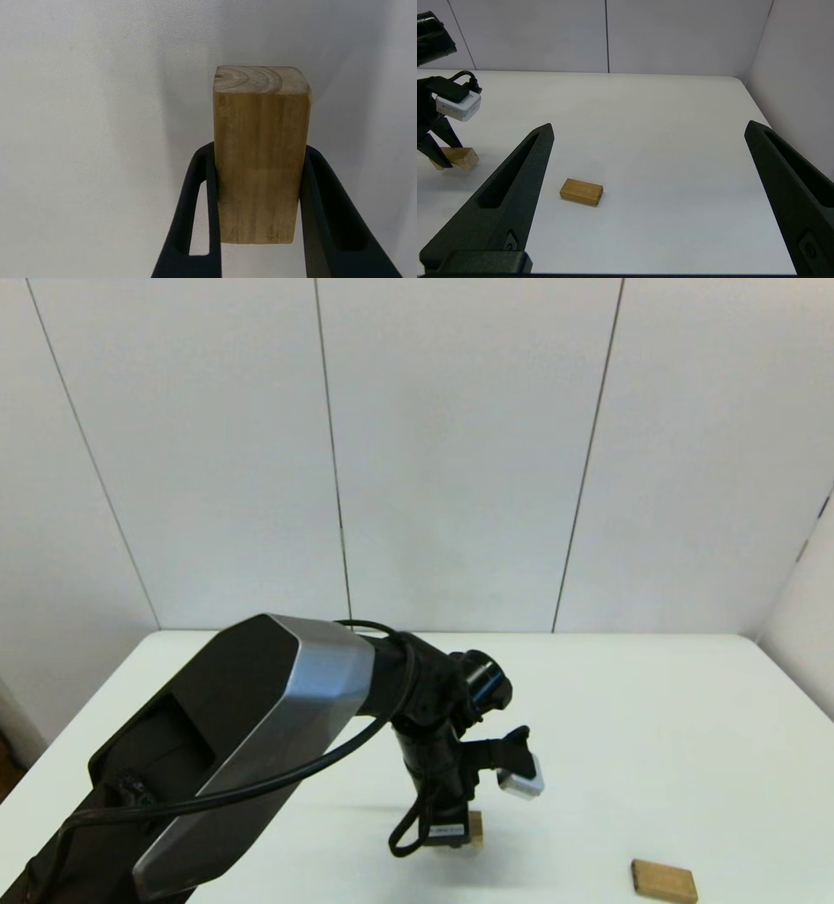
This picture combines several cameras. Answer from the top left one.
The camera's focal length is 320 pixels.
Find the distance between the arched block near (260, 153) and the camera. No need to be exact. The arched block near (260, 153) sits about 10 cm away.
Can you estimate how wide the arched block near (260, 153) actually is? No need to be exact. That'd be about 3 cm.
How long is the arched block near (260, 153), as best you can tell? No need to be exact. It comes to about 6 cm.
